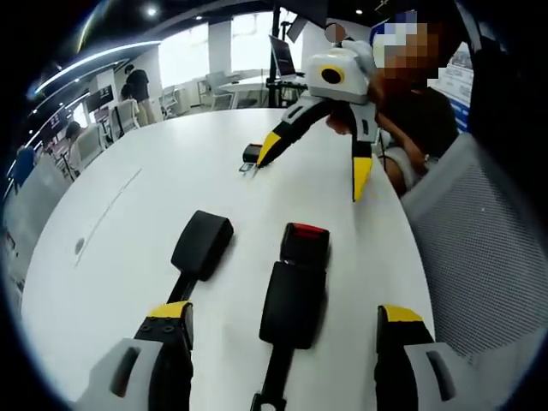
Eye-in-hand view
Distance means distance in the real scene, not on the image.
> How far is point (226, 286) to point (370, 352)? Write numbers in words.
Sixteen centimetres.
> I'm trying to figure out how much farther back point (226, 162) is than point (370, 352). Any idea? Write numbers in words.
Twenty centimetres.
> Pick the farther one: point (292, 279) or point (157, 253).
Point (157, 253).
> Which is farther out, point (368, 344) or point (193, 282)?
Point (193, 282).
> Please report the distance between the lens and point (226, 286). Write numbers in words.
Seventeen centimetres.
